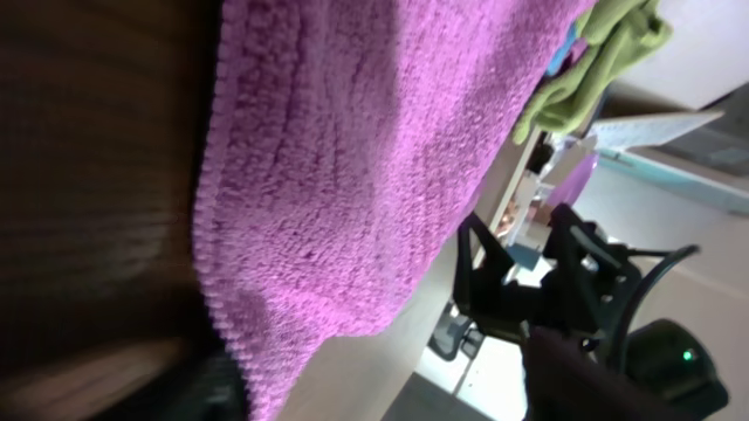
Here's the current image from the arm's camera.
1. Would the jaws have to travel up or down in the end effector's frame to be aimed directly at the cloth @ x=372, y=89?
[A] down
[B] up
[B] up
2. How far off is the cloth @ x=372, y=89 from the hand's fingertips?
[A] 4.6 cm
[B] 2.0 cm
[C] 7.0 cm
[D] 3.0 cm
[C] 7.0 cm
